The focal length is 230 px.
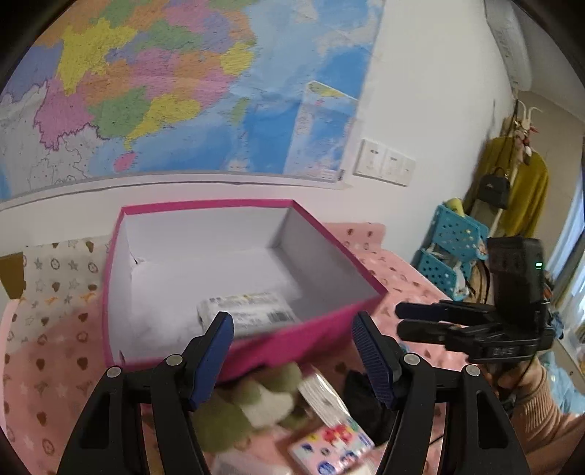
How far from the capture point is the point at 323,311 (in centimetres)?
32.0

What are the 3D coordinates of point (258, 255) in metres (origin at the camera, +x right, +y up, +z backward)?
(-0.061, 0.000, -0.402)

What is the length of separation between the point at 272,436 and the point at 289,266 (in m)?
0.277

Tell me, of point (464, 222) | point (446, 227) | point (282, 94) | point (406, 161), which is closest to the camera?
point (282, 94)

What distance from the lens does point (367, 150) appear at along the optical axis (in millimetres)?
439

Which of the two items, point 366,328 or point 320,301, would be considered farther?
point 320,301

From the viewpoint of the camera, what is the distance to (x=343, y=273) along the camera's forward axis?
0.994 feet

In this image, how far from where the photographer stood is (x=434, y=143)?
1.785 ft

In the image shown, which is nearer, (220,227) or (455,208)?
(220,227)

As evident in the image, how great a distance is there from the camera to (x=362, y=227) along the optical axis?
547mm

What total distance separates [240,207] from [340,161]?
0.756 ft

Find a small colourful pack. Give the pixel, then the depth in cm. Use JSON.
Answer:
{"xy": [332, 442], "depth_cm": 15.2}

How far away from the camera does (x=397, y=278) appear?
0.468m

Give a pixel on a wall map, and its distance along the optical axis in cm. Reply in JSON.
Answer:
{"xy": [183, 84], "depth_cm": 21.2}

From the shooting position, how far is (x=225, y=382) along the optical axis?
173 millimetres

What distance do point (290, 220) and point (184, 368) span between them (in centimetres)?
34.7

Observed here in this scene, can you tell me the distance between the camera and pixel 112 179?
0.233 meters

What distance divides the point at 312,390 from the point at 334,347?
0.112 m

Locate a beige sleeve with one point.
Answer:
(545, 427)

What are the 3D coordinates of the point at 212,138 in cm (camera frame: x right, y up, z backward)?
(-11.7, 17.0, -28.3)
